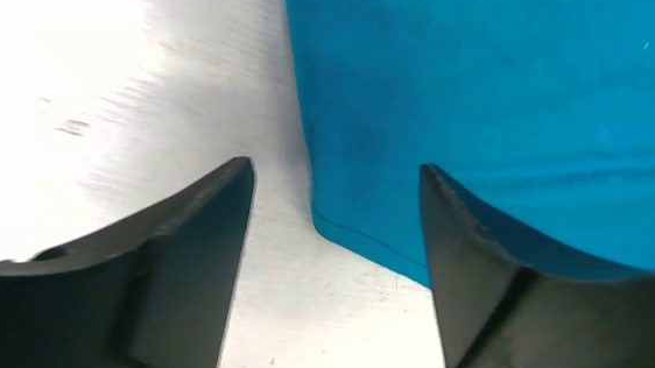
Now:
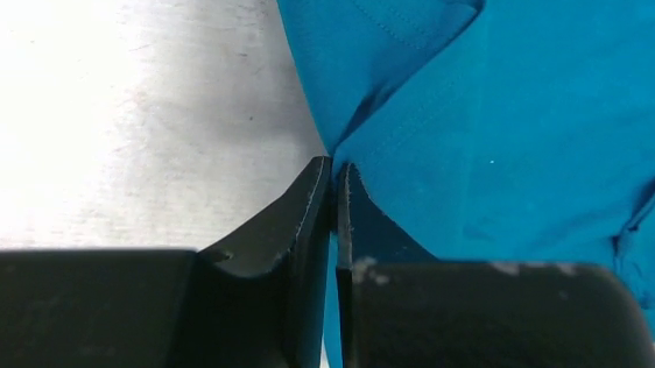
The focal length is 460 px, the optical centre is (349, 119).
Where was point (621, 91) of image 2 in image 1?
out of view
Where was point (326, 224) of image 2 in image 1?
on the gripper
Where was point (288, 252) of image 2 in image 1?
on the gripper
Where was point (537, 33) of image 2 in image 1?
out of view
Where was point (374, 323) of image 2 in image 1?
on the gripper
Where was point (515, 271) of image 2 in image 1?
on the gripper
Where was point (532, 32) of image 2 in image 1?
out of view
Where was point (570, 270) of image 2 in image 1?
on the gripper
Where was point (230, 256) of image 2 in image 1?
on the gripper
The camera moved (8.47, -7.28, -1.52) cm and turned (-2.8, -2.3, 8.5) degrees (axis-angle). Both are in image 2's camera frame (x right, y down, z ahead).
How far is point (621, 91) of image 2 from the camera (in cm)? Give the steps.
Same point in image 1: out of view, so can't triangulate
Estimated depth ≈ 22.8 cm
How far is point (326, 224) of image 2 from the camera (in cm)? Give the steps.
Same point in image 1: it moves with the camera, so can't triangulate
Estimated depth ≈ 9.4 cm
